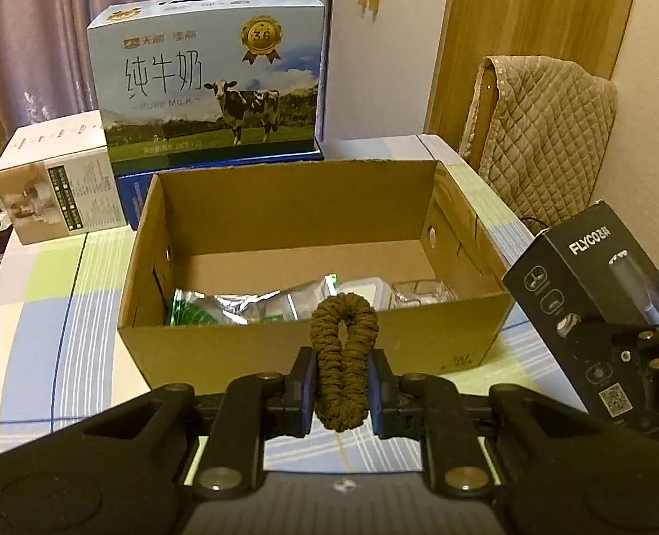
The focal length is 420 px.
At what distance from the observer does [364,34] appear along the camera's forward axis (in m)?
1.035

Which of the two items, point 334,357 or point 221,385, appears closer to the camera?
point 334,357

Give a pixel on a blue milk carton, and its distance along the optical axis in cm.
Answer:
[212, 85], 44.6 cm

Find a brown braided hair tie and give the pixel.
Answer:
[343, 349]

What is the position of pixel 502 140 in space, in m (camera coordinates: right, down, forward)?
(0.348, -0.255, 0.773)

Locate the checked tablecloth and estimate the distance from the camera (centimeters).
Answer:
(39, 315), 43.3 centimeters

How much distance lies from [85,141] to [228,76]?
0.214 meters

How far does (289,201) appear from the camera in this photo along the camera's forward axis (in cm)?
48.8

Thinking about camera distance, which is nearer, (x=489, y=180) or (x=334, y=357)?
(x=334, y=357)

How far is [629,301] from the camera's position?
0.573 ft

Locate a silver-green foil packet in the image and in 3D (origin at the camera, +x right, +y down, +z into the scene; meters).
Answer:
(242, 305), at (-0.090, 0.039, 0.430)

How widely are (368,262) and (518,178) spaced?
19.65 inches

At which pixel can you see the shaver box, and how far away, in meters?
[592,305], 0.171 meters

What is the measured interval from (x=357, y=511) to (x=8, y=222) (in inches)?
47.43

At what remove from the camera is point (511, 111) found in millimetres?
738

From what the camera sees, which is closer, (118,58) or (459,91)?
(118,58)

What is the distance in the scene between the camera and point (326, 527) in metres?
0.051

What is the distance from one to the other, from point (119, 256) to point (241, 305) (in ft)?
0.713

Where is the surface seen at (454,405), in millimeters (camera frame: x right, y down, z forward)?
(28, 31, 88)

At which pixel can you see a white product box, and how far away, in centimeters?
(56, 180), 46.6 centimeters

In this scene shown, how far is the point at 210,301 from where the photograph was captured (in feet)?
1.417

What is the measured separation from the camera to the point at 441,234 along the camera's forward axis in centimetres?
49.6

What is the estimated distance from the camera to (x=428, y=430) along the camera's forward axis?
7.8 centimetres
